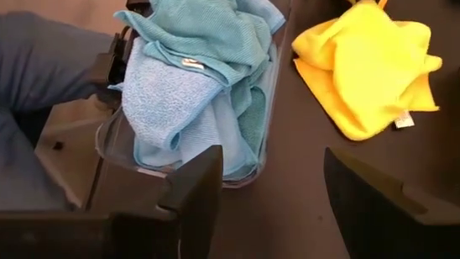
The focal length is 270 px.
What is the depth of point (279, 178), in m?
0.354
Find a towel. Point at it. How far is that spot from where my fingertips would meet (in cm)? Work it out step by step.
Where the fingertips would meet: pixel (277, 156), depth: about 10.9 cm
Towel: pixel (375, 82), depth: about 36.6 cm
Forward = object depth - fingertip depth = 36.6 - 10.9 = 25.7 cm
Right of the fingertips: about 15.7 cm
Down from the fingertips: about -5.5 cm
Distance = sqrt(forward^2 + right^2 + down^2) = sqrt(25.7^2 + 15.7^2 + (-5.5)^2) = 30.6 cm
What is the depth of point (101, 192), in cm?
35.6
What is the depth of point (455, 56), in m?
0.403
